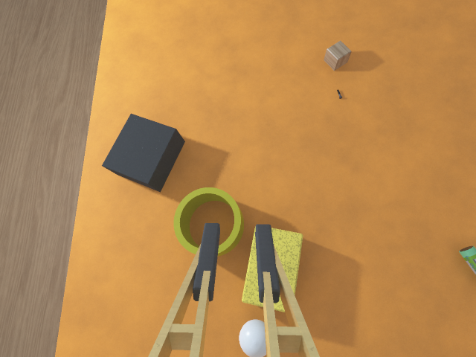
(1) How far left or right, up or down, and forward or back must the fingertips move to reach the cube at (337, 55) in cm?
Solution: You'd move 15.8 centimeters to the right, 3.7 centimeters up and 39.5 centimeters forward.
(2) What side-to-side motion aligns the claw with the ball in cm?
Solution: About 1.7 centimeters to the right.
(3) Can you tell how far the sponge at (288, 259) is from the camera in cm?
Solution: The camera is 35.4 centimeters from the sponge at (288, 259).
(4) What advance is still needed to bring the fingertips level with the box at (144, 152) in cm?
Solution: I'd say 28.0 centimeters.
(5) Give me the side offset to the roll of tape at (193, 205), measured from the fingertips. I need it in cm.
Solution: Just about 7.0 centimeters to the left.
